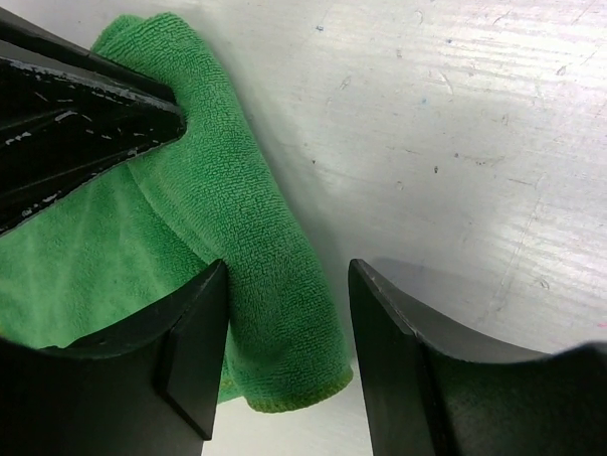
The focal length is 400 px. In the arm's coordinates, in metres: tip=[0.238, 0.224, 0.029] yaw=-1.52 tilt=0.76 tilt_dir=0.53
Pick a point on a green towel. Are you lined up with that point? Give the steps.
Green towel: at (197, 201)
Going straight down, the gripper lands at: (289, 268)
Offset right in the image ≈ -0.032 m
Offset up in the image ≈ 0.025 m
Image right, in the arm's axes = (cos(yaw), sin(yaw)) = (cos(-1.52), sin(-1.52)) = (0.051, -0.999)
Image up, in the arm's axes = (-sin(yaw), cos(yaw)) = (0.999, 0.051)
Move = offset right × image right + offset up × image up = -0.032 × (0.051, -0.999) + 0.025 × (0.999, 0.051) = (0.023, 0.033) m
New position = tip + move = (0.238, 0.224) + (0.023, 0.033) = (0.261, 0.257) m
Distance to move = √(0.023² + 0.033²) = 0.040 m
Lined up (within 0.02 m)? 0.040 ≥ 0.02, so no
